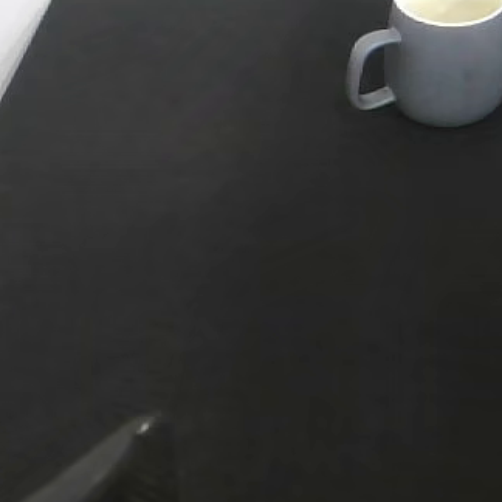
Could the gripper sweep through the whole right half of the photo and hit the cup?
Yes

Would the cup survive a crop that discards the left half of the image?
Yes

